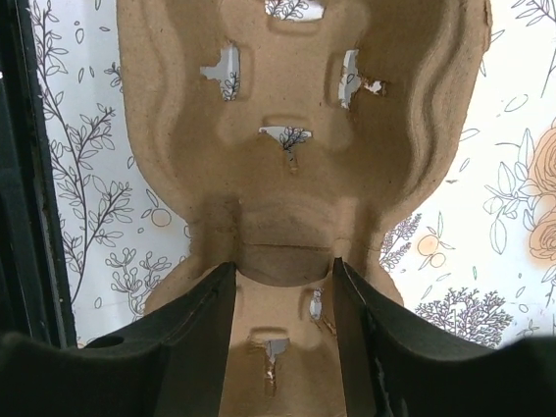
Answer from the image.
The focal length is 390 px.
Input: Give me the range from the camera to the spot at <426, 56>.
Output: The spot at <426, 56> sits about 120 millimetres away.
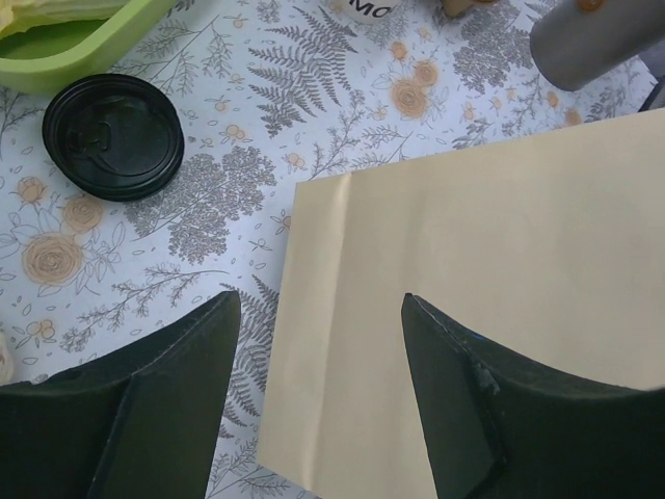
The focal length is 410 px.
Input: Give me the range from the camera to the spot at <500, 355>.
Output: The spot at <500, 355> sits about 89 millimetres away.
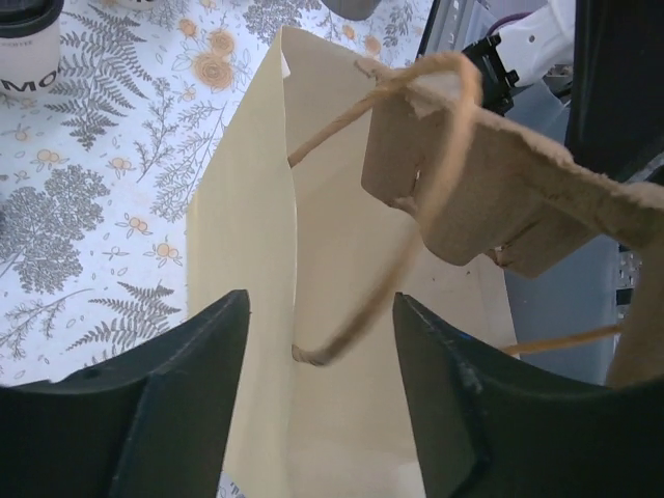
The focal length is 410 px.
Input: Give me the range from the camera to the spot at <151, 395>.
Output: The spot at <151, 395> sits about 68 millimetres away.
